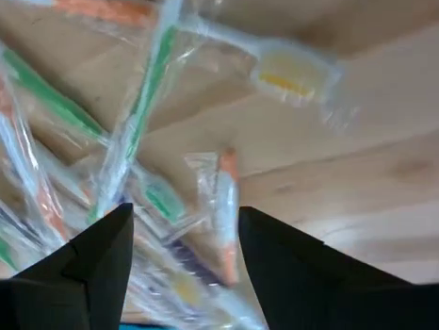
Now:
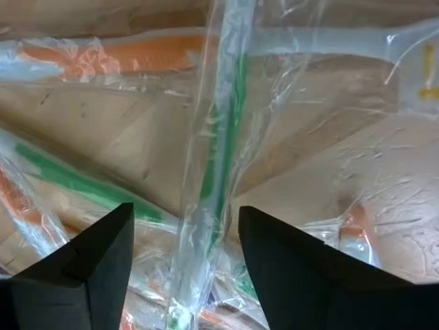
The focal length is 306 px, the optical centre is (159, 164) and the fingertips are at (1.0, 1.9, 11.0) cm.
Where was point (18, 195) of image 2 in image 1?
out of view
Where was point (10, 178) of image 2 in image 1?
out of view
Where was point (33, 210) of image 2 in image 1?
[8, 103]
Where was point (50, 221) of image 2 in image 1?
[19, 115]
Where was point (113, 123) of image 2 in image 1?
[82, 53]
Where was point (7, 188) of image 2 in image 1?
out of view
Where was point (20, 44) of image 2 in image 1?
out of view
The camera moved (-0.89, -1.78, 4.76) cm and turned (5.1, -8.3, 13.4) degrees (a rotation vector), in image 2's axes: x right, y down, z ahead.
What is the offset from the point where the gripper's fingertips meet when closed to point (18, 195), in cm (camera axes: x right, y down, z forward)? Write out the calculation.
Same point in image 1: out of view, so can't triangulate
Depth by eye ≈ 12.4 cm
Right of the camera = (x - centre x) × depth / focal length = (18 - 159) × 12.4 / 306 = -5.7 cm
Down from the camera = (y - centre y) × depth / focal length = (195 - 164) × 12.4 / 306 = 1.3 cm
Offset = (right, down, depth) - fingertips = (-5.7, 1.3, 12.4) - (1.0, 1.9, 11.0) = (-6.7, -0.6, 1.4) cm
Is that point where the fingertips would close? no
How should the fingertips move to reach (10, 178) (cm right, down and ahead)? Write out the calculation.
Same point in image 1: out of view, so can't triangulate
Depth by eye ≈ 12.1 cm
Right of the camera = (x - centre x) × depth / focal length = (10 - 159) × 12.1 / 306 = -5.9 cm
Down from the camera = (y - centre y) × depth / focal length = (178 - 164) × 12.1 / 306 = 0.6 cm
Offset = (right, down, depth) - fingertips = (-5.9, 0.6, 12.1) - (1.0, 1.9, 11.0) = (-6.9, -1.3, 1.1) cm
Is that point where the fingertips would close? no
